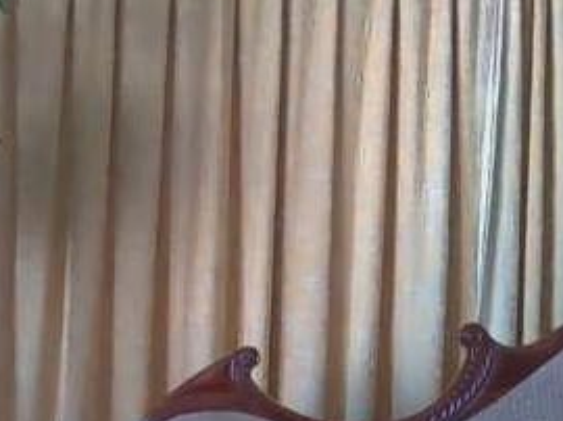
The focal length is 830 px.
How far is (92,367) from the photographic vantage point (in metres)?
2.569

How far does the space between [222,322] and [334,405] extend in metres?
0.437

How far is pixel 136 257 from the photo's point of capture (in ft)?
8.514

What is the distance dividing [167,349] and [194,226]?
402 mm

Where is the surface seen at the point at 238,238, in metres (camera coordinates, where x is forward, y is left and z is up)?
(2.604, 0.138, -0.093)

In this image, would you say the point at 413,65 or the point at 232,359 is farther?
the point at 413,65

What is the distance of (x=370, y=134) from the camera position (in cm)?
263.1

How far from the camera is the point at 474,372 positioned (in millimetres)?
2051

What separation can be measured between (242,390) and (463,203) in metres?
1.003

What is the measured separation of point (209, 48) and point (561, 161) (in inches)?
45.06

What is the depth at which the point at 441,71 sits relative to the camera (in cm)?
265.1

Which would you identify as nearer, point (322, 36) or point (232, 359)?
point (232, 359)

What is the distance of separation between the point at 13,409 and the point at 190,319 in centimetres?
64.5

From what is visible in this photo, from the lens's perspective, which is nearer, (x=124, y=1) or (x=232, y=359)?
(x=232, y=359)

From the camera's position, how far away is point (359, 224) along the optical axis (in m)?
2.601

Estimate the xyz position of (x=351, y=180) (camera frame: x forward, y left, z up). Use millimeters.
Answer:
(2621, -210, 87)

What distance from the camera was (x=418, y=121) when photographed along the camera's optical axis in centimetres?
264.0

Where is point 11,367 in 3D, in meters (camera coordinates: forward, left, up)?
(2.534, 0.869, -0.505)

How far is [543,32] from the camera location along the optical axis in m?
2.704

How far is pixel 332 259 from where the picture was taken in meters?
2.598

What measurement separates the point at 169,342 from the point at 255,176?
593 millimetres
